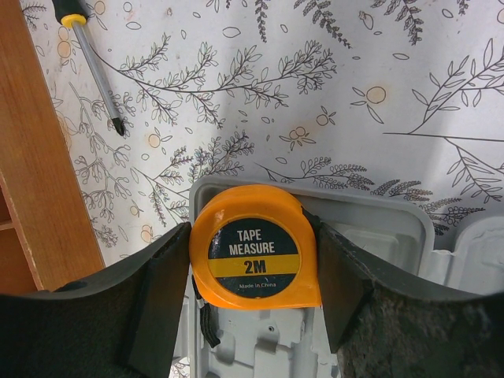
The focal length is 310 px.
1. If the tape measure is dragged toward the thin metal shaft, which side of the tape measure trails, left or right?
right
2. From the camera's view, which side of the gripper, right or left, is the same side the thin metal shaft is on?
left
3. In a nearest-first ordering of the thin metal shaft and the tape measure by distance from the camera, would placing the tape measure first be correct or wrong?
correct
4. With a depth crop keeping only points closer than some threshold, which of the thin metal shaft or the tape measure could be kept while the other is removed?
the tape measure
